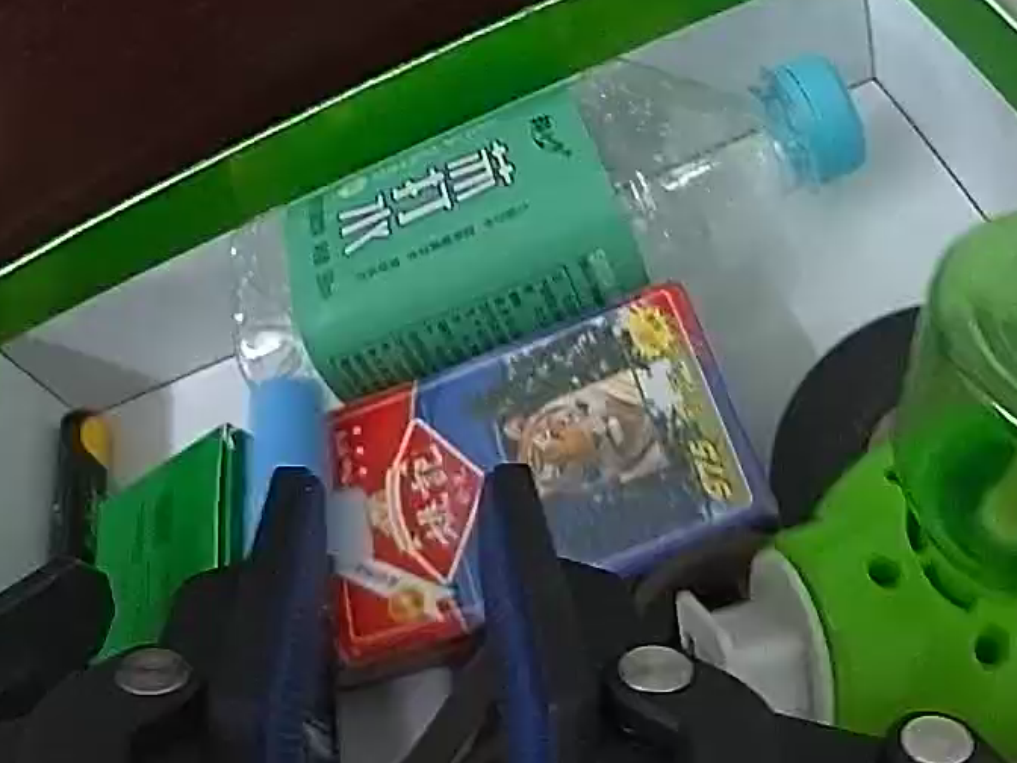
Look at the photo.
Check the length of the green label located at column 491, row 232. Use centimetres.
Approx. 7.1 centimetres.
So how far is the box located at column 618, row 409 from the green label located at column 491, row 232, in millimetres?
Approx. 44 millimetres.
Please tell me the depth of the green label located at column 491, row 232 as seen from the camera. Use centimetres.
Approx. 18.9 centimetres.
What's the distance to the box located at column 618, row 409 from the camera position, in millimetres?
Approx. 170 millimetres.
